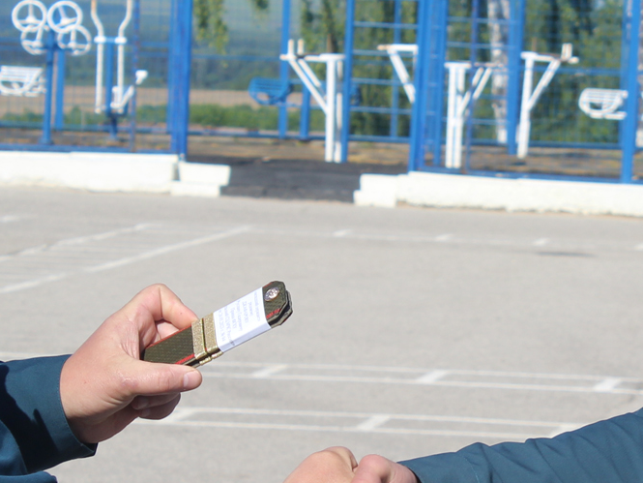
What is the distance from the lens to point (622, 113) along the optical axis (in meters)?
19.5

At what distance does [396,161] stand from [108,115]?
4195mm

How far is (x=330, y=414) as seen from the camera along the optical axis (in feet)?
24.3

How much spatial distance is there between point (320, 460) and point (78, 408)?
1.33 ft

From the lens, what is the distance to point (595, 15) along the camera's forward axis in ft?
63.7

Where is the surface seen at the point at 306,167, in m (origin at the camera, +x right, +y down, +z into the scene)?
(-0.18, -0.96, 20.64)

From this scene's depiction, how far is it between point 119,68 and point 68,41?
4.52 ft

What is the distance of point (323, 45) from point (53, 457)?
23.9 meters

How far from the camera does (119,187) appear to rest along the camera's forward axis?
1914 cm

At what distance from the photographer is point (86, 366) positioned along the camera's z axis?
2498mm

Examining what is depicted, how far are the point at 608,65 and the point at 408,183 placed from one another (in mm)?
3354

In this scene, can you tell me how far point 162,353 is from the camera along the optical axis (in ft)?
8.17

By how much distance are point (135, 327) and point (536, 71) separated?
1987 centimetres

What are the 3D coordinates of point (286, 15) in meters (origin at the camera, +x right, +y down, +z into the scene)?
(-0.54, -3.58, 24.88)

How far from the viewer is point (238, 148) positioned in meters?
25.0

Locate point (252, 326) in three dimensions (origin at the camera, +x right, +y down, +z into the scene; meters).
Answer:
(-0.10, 0.12, 2.31)

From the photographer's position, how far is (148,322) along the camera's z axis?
8.46ft

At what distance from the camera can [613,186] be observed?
18113mm
